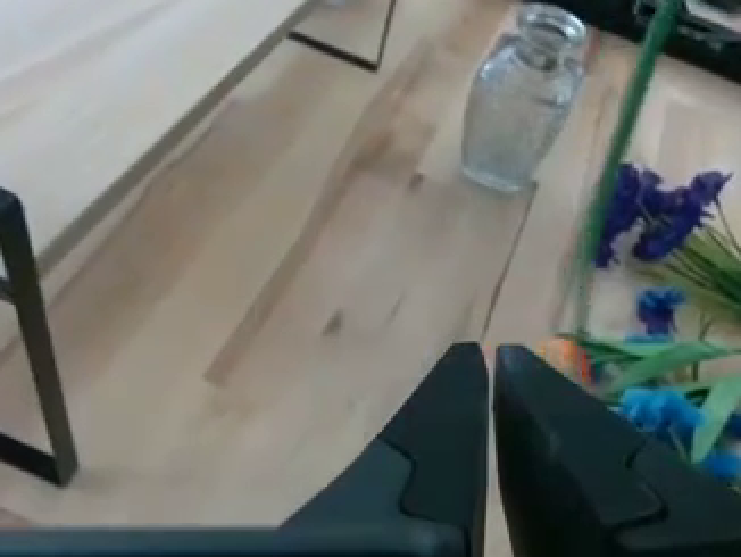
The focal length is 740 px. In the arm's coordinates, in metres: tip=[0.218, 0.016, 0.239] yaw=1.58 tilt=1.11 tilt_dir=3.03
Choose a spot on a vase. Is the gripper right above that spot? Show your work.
Vase: pixel (533, 71)
Spot straight below the gripper: below the image
Offset right in the image: about 0.092 m
Offset up in the image: about 0.327 m
Image right, in the arm's axes = (cos(yaw), sin(yaw)) = (cos(1.58), sin(1.58)) = (-0.009, 1.000)
Image up, in the arm's axes = (-sin(yaw), cos(yaw)) = (-1.000, -0.009)
Move = offset right * image right + offset up * image up = 0.092 * (-0.009, 1.000) + 0.327 * (-1.000, -0.009) = (-0.328, 0.089) m
New position = tip + move = (0.218, 0.016) + (-0.328, 0.089) = (-0.110, 0.105) m
Distance to move = sqrt((-0.328)^2 + 0.089^2) = 0.340 m
Lined up (within 0.02 m)? 0.340 >= 0.02, so no
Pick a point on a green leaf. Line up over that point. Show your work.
Green leaf: pixel (728, 392)
Spot straight below the gripper: below the image
Offset right in the image: about 0.208 m
Offset up in the image: about 0.153 m
Image right, in the arm's axes = (cos(yaw), sin(yaw)) = (cos(1.58), sin(1.58)) = (-0.009, 1.000)
Image up, in the arm's axes = (-sin(yaw), cos(yaw)) = (-1.000, -0.009)
Move = offset right * image right + offset up * image up = 0.208 * (-0.009, 1.000) + 0.153 * (-1.000, -0.009) = (-0.155, 0.207) m
New position = tip + move = (0.218, 0.016) + (-0.155, 0.207) = (0.063, 0.223) m
Distance to move = sqrt((-0.155)^2 + 0.207^2) = 0.259 m
Lined up already (within 0.02 m)? 0.259 >= 0.02, so no
